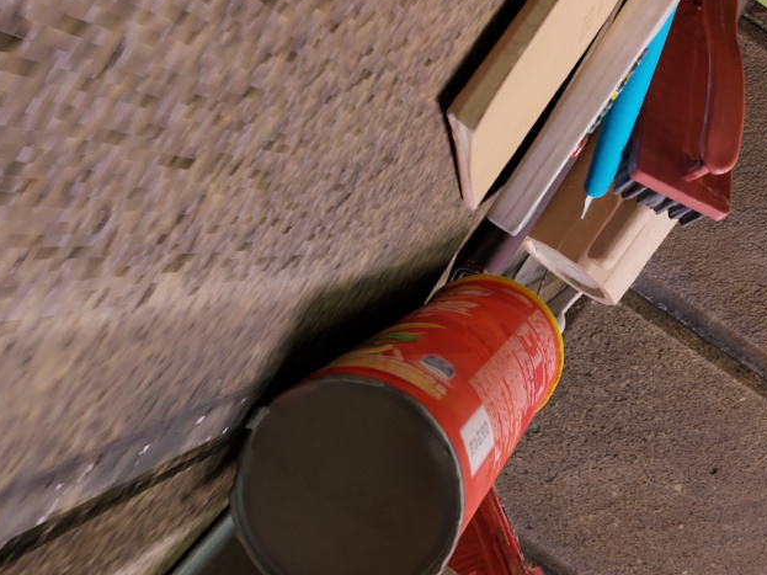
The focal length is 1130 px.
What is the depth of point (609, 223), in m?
0.678
